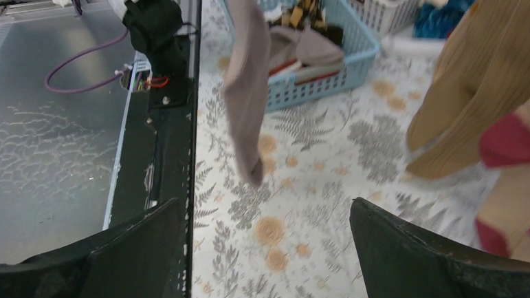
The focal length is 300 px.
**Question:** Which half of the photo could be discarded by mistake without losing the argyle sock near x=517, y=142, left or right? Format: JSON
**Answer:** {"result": "left"}

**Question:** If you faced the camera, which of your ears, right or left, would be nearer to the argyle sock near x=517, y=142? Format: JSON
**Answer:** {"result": "left"}

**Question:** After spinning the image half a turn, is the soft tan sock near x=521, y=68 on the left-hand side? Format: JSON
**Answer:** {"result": "yes"}

